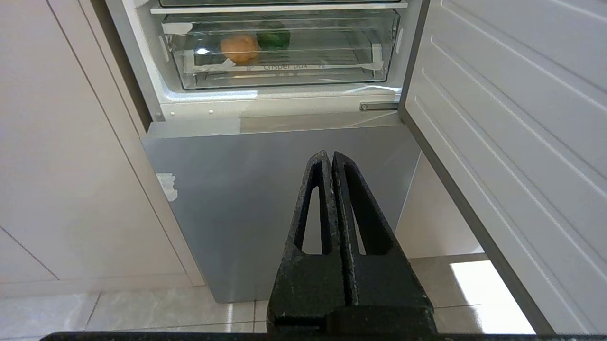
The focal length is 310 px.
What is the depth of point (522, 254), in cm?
34.1
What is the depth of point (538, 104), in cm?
30.1
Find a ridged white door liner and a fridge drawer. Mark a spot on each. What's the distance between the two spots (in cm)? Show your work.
Ridged white door liner: at (167, 178), depth ≈ 70.7 cm
Fridge drawer: at (237, 50), depth ≈ 67.1 cm
Gap in the image plane ≈ 32.6 cm
Depth gap = 70.7 - 67.1 = 3.6 cm
Straight-line distance = √(gap in the image plane² + depth gap²) = √(32.6² + 3.6²) = 32.8 cm
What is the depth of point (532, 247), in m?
0.328
